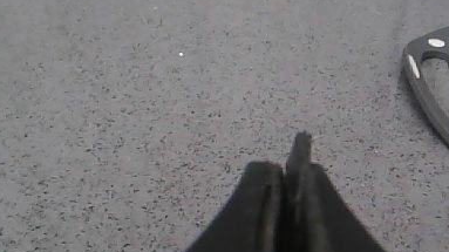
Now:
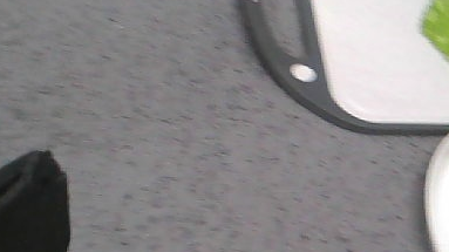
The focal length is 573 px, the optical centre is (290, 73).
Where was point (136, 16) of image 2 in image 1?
[313, 96]
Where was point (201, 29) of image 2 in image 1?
[372, 106]
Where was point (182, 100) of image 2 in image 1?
[363, 163]
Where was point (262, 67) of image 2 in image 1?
[434, 137]
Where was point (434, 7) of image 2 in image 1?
out of view
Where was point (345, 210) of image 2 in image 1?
out of view
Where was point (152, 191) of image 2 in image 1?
hidden
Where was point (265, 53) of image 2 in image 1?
[437, 123]
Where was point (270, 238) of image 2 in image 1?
out of view
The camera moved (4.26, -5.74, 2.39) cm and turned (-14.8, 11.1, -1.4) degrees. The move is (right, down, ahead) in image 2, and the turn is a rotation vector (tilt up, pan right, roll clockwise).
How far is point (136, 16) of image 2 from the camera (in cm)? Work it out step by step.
Match in image 1: (313, 96)
Lens distortion: small
With the camera's turn undone = (313, 96) rotated by (14.8, -11.1, 1.4) degrees = (201, -56)
Disparity in y = -56 - 16 = -72 px
Pixels from centre = -56 - 73 = -129 px
Depth = (focal length * move down - pixels from centre * move ahead) / disparity = (573 * (-5.74) - (-129) * 2.39) / (-72) = (-3289.02 - (-308.31)) / (-72) = -2980.71 / (-72) = 41.4 cm
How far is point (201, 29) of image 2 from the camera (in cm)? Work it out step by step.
Match in image 1: (372, 106)
Lens distortion: small
With the camera's turn undone = (372, 106) rotated by (14.8, -11.1, 1.4) degrees = (261, -43)
Disparity in y = -43 - 29 = -72 px
Pixels from centre = -43 - 73 = -116 px
Depth = (focal length * move down - pixels from centre * move ahead) / disparity = (573 * (-5.74) - (-116) * 2.39) / (-72) = (-3289.02 - (-277.24)) / (-72) = -3011.78 / (-72) = 41.8 cm
